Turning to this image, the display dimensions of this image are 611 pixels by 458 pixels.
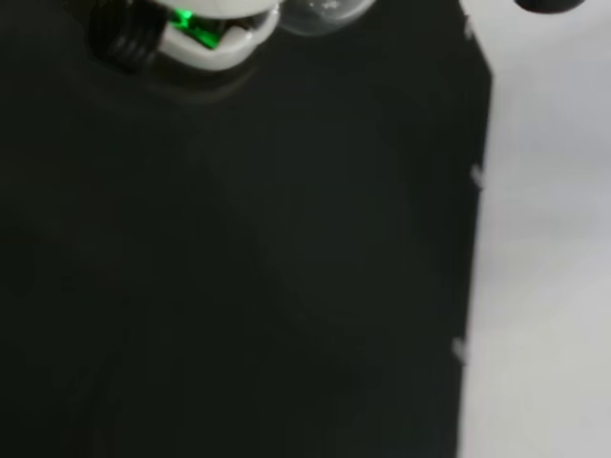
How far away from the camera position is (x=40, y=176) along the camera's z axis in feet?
1.077

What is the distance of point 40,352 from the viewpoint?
0.315 m

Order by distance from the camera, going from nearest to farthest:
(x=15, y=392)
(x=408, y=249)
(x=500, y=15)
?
1. (x=15, y=392)
2. (x=408, y=249)
3. (x=500, y=15)

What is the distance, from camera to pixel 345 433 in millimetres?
527

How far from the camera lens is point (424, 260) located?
0.711 m

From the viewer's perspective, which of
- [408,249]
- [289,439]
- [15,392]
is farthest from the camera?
[408,249]

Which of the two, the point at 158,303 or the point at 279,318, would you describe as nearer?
the point at 158,303

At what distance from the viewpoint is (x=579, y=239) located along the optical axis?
753 millimetres

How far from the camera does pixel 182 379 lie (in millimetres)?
389

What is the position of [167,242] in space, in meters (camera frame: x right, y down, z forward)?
(-0.095, 0.009, 0.394)

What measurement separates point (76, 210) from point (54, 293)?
0.050 meters

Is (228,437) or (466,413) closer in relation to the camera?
(228,437)

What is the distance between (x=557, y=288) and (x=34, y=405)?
62.3 cm

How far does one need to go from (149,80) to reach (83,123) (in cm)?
6.5

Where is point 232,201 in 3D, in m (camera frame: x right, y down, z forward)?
(-0.059, -0.022, 0.451)

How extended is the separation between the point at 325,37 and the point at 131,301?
35.7cm

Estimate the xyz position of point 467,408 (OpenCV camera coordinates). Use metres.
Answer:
(0.196, 0.221, 0.724)

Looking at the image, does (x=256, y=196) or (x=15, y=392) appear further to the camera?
(x=256, y=196)

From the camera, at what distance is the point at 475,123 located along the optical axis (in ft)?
3.056

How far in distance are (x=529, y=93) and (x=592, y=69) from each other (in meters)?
0.094

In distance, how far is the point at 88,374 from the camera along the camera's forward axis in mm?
335

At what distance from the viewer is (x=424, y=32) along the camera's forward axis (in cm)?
80.8

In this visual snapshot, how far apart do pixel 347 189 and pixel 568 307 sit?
0.331 m
